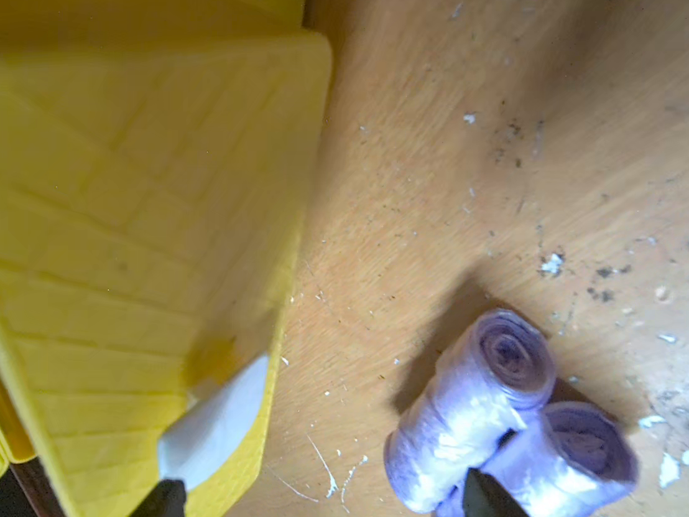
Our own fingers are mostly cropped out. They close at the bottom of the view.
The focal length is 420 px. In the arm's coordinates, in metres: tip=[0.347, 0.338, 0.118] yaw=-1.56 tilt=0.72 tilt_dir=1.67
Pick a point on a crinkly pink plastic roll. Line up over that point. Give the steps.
Crinkly pink plastic roll: pixel (490, 385)
Going straight down, the gripper lands at: (501, 287)
Error right in the image ≈ 0.013 m (measured parallel to the ground, though from here the point appears left of the landing spot)
Error up in the image ≈ -0.015 m
Image right, in the arm's axes = (cos(yaw), sin(yaw)) = (cos(-1.56), sin(-1.56)) = (0.011, -1.000)
Image up, in the arm's axes = (-sin(yaw), cos(yaw)) = (1.000, 0.011)
Move = error right × image right + error up × image up = 0.013 × (0.011, -1.000) + (-0.015) × (1.000, 0.011) = (-0.015, -0.013) m
Target = tip + move = (0.347, 0.338) + (-0.015, -0.013) = (0.332, 0.325) m
Distance to move = √((-0.015)² + (-0.013)²) = 0.01985 m
Lined up before moving (within 0.02 m)? 0.01985 < 0.02, so yes
